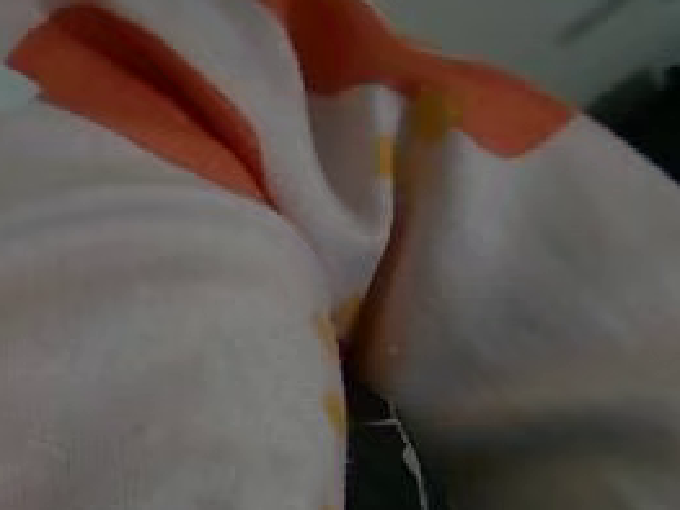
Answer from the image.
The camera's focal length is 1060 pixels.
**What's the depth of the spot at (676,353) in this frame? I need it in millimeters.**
105mm.

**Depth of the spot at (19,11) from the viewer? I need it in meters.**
0.087m.

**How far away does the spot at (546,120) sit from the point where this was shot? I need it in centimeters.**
12.3cm.

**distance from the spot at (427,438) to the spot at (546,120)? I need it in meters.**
0.041m.

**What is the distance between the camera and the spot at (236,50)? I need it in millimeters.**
99mm.

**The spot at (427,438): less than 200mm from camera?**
Yes.

